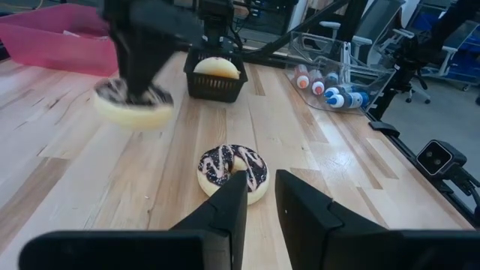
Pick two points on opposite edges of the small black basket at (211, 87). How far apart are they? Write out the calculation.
Physical span ≈ 10.7 cm
Edges: (184, 71), (245, 81)
Span in pixels = √((245 − 184)² + (81 − 71)²) = 62 px
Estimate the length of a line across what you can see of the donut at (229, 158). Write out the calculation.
Physical span ≈ 7.9 cm
Edges: (199, 165), (269, 180)
Span in pixels = √((269 − 199)² + (180 − 165)²) = 72 px
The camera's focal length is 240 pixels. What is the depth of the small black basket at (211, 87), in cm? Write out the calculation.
Depth = focal length × physical span ÷ span in pixels = 240 × 10.7 ÷ 62 = 41.4 cm
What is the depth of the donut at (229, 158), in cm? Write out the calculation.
Depth = focal length × physical span ÷ span in pixels = 240 × 7.9 ÷ 72 = 26.3 cm
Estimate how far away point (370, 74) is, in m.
0.531
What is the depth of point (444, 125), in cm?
294.2
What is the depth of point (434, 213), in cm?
31.8
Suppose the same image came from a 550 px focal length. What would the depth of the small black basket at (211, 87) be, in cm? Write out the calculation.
Depth = focal length × physical span ÷ span in pixels = 550 × 10.7 ÷ 62 = 94.9 cm
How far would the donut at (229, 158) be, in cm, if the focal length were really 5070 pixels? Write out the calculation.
Depth = focal length × physical span ÷ span in pixels = 5070 × 7.9 ÷ 72 = 556.3 cm
